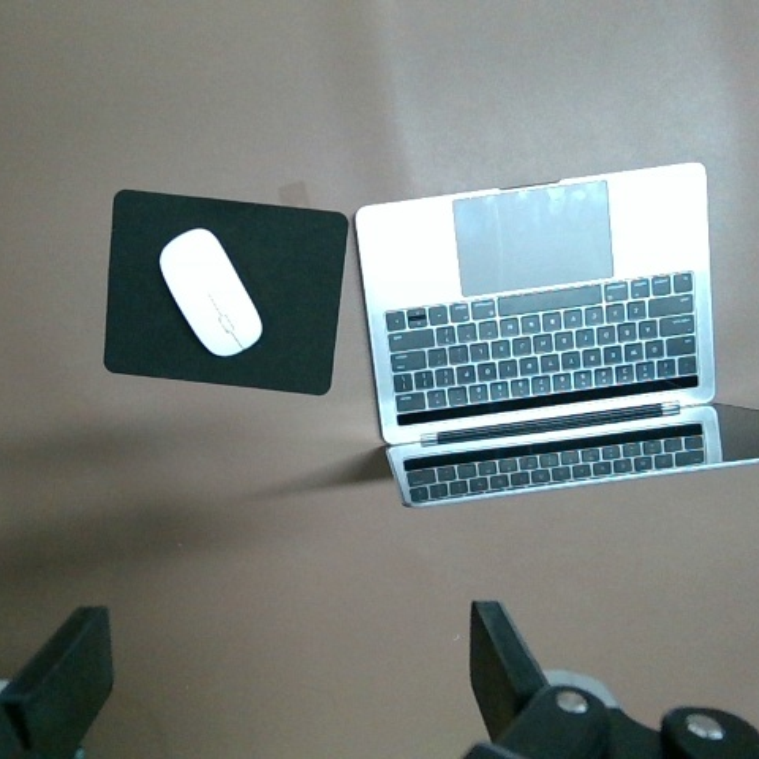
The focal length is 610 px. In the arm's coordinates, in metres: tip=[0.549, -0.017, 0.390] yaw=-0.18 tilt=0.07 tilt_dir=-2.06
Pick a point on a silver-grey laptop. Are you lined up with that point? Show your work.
Silver-grey laptop: at (539, 315)
Where the gripper would land: (330, 388)
Error right in the image ≈ 0.185 m
Error up in the image ≈ 0.063 m
Image right, in the arm's axes = (cos(yaw), sin(yaw)) = (cos(-0.18), sin(-0.18)) = (0.984, -0.179)
Image up, in the arm's axes = (-sin(yaw), cos(yaw)) = (0.179, 0.984)
Move = error right · image right + error up · image up = 0.185 · (0.984, -0.179) + 0.063 · (0.179, 0.984) = (0.193, 0.029) m
New position = tip + move = (0.549, -0.017) + (0.193, 0.029) = (0.742, 0.012) m
Length of the move = √(0.193² + 0.029²) = 0.195 m
Lined up (within 0.02 m)? 0.195 ≥ 0.02, so no
